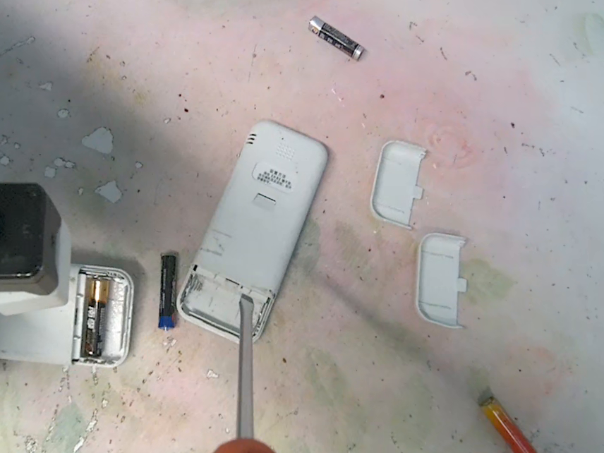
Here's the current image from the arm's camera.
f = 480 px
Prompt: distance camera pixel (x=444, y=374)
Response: 30.7 cm

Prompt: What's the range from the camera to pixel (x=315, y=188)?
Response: 31.5 cm

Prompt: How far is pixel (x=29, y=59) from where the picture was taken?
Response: 31.8 cm

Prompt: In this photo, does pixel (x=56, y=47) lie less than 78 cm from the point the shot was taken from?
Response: yep

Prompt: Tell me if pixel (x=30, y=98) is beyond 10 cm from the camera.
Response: yep

